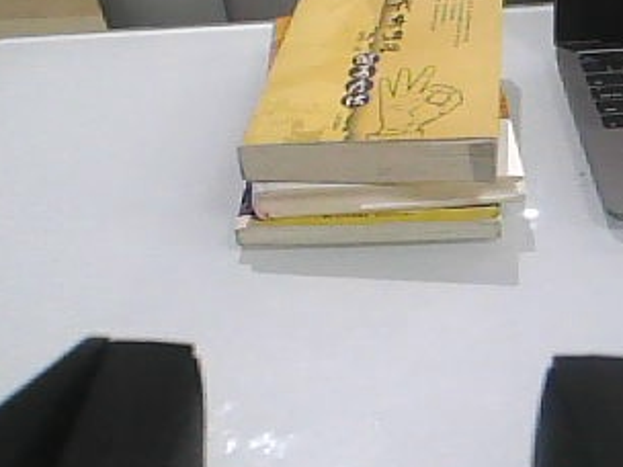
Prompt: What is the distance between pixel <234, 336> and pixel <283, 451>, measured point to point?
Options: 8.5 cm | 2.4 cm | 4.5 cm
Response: 8.5 cm

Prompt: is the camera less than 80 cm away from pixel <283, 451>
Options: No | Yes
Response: Yes

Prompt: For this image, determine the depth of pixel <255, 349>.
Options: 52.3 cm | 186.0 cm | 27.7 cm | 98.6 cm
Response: 52.3 cm

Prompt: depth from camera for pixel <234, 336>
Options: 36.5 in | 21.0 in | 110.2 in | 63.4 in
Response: 21.0 in

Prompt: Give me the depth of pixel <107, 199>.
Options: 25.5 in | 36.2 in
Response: 25.5 in

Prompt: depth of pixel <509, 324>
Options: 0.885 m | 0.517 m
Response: 0.517 m

